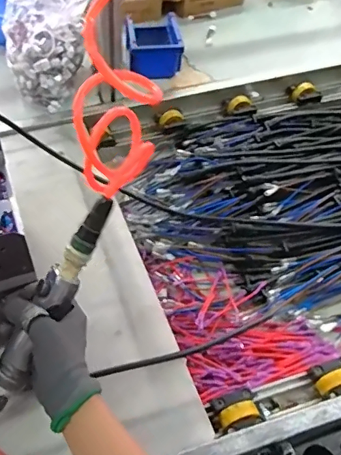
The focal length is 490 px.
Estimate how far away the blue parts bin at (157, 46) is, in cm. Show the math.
Opposite edges: (168, 14), (168, 78)
Real span ≈ 13.0 cm
Span in pixels = 78 - 14 = 64 px
Depth = focal length * real span / span in pixels = 490 * 13.0 / 64 = 99.5 cm
